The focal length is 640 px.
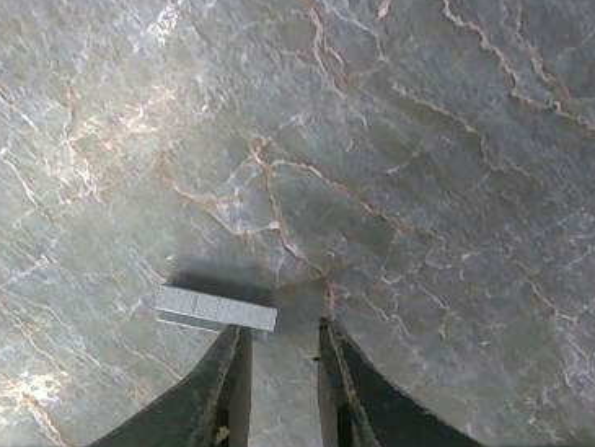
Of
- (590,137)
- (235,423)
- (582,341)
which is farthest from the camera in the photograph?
(582,341)

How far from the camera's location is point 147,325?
0.155m

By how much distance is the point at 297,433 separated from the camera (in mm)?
172

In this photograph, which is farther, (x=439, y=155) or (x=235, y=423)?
(x=439, y=155)

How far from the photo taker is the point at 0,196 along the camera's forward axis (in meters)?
0.139

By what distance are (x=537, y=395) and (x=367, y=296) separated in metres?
0.056

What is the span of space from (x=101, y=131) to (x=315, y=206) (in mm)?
47

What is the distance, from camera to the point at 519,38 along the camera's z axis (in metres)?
0.122

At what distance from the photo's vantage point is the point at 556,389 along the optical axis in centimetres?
16.4

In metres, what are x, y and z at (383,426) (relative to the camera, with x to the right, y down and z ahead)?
(0.012, 0.027, 0.085)

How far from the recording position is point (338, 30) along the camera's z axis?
122 millimetres

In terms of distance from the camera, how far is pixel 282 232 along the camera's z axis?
5.61 inches

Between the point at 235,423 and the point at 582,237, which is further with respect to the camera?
the point at 582,237

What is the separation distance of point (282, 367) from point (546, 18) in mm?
99

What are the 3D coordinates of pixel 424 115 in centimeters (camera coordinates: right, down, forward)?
(2.5, -2.2, 12.9)

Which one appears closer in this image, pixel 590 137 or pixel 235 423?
pixel 235 423

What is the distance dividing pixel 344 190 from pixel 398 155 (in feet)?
0.044

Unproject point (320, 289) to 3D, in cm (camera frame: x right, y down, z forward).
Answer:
(0.5, 1.6, 15.0)

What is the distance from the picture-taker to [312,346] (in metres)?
0.158

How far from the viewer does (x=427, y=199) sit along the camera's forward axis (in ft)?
0.453

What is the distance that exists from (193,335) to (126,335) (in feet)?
0.055

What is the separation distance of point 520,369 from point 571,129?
2.51 inches

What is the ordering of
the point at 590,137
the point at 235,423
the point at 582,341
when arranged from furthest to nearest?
1. the point at 582,341
2. the point at 590,137
3. the point at 235,423
